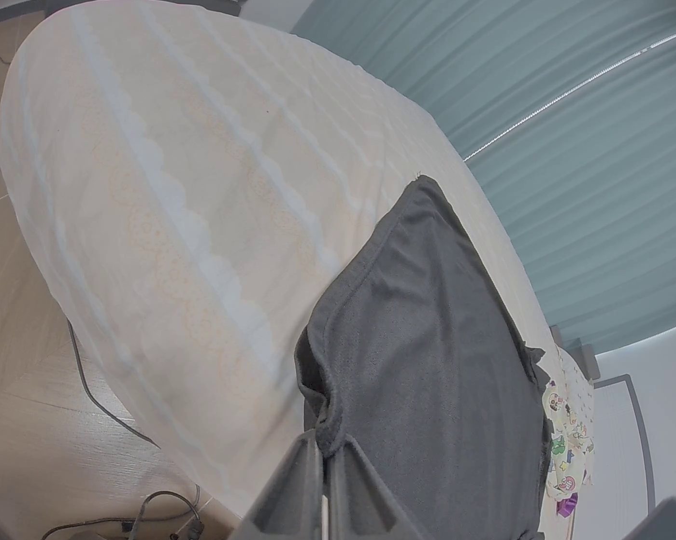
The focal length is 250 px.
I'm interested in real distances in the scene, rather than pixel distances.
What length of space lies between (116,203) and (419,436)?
23.7 cm

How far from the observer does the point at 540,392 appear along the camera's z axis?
43.7 cm

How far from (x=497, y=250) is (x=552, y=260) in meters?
1.147

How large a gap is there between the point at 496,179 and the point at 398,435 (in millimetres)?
1702

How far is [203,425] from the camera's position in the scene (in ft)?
0.325

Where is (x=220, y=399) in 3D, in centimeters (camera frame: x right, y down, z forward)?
(-5.6, 6.0, 10.1)

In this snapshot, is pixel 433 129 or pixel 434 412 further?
pixel 433 129

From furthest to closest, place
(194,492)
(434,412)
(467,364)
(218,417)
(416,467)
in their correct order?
(194,492), (467,364), (434,412), (416,467), (218,417)

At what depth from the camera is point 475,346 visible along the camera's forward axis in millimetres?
270

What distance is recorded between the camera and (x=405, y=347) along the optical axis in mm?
180

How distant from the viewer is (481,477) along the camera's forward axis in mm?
180

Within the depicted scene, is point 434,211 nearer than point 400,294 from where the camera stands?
No

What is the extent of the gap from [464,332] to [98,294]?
0.318 meters

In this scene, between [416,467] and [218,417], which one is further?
[416,467]

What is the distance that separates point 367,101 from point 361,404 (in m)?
0.519

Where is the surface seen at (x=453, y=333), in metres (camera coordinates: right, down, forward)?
(0.116, 0.060, 0.232)

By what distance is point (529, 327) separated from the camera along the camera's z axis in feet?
2.134

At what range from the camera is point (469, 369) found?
23.9cm

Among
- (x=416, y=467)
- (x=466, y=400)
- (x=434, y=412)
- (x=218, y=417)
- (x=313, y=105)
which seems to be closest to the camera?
(x=218, y=417)

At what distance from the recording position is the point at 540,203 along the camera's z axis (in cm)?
129.6

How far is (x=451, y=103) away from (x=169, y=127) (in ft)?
5.721

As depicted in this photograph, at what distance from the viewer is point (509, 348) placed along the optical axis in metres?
0.367

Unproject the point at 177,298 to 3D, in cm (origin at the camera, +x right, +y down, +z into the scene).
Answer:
(-7.5, 1.2, 10.4)
